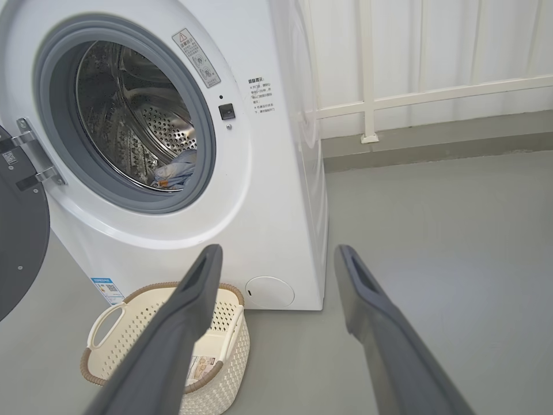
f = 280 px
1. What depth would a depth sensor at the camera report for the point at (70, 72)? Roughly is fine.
47cm.
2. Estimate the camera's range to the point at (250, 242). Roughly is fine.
53cm.
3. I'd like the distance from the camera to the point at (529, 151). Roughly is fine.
105cm.
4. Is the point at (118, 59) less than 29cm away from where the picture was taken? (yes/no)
No.
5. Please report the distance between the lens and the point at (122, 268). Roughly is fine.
64cm.
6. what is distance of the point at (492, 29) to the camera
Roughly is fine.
97cm.
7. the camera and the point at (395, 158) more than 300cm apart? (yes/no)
No.
